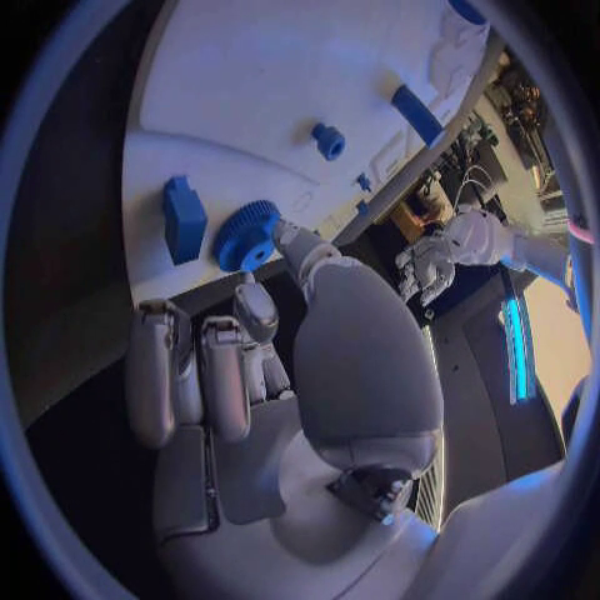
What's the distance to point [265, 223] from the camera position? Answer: around 4.7 in
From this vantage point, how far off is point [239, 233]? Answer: around 4.4 in
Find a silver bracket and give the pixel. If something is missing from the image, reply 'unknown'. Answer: unknown
